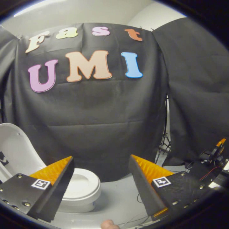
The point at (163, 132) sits 1.049 m from the camera.
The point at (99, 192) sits 0.389 m from the camera.
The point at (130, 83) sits 0.822 m from the camera.
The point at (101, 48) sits 0.748 m from the camera.
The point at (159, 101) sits 0.897 m from the camera.
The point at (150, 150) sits 0.981 m from the camera.
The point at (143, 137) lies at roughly 0.878 m from the camera.
